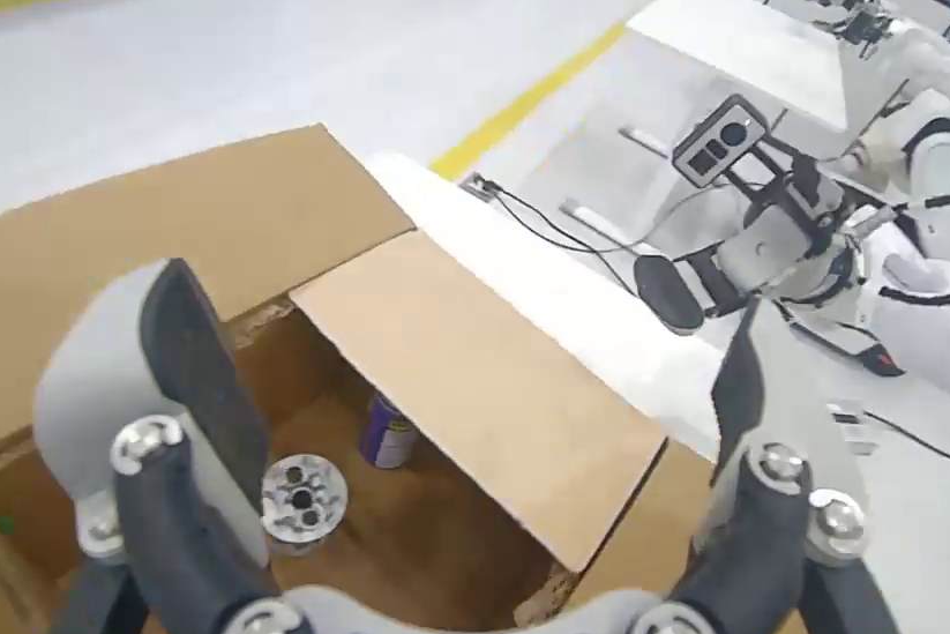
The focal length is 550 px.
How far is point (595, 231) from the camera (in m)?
1.838
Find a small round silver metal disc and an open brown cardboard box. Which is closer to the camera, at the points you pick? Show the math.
Small round silver metal disc: at (305, 497), depth ≈ 39.7 cm
Open brown cardboard box: at (66, 219), depth ≈ 31.5 cm
Comparison: 31.5 < 39.7
Answer: open brown cardboard box
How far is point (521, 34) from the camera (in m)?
2.863
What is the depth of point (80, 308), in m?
0.292
